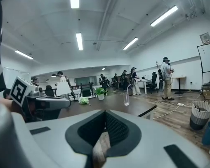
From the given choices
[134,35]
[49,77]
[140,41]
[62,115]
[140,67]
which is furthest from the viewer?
[49,77]

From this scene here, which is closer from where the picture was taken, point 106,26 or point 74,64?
point 106,26

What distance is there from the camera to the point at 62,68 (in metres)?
3.681

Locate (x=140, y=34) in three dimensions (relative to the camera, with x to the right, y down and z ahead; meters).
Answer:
(1.922, -2.706, 2.541)

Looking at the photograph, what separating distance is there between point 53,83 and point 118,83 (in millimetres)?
5906

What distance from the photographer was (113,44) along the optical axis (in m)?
3.761

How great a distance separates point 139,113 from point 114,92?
174.97 inches

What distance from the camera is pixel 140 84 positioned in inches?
173.63

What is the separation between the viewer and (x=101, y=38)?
9.859 ft

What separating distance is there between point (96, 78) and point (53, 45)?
3990 mm

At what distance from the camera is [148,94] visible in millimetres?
2882

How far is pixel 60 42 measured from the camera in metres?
2.748

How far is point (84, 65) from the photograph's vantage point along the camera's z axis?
13.380ft

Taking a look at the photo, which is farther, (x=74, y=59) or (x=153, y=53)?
(x=74, y=59)

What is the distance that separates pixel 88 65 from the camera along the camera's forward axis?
413.4cm

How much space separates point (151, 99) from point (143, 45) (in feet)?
10.980

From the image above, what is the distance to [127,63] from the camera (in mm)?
4837

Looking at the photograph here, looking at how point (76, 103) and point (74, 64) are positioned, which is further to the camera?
point (74, 64)

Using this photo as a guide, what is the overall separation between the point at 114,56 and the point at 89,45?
1988mm

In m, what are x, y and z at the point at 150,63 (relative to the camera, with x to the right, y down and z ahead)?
(2.846, -1.268, 3.240)

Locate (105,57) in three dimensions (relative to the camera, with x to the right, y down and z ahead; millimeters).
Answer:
(-7, -1940, 4408)

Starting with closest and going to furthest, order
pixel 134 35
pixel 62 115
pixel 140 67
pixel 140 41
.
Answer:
pixel 62 115
pixel 134 35
pixel 140 41
pixel 140 67

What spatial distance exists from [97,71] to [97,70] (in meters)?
0.037
